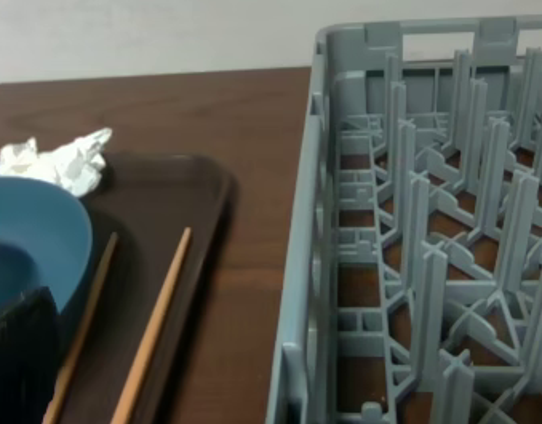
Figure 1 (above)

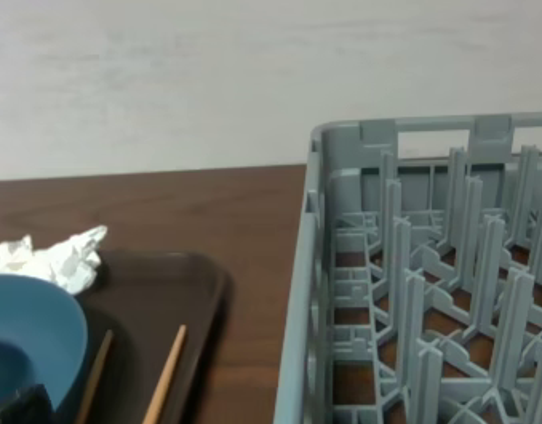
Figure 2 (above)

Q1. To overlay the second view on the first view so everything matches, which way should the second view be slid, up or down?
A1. up

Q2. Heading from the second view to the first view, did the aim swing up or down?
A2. down

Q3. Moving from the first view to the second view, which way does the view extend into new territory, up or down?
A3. up

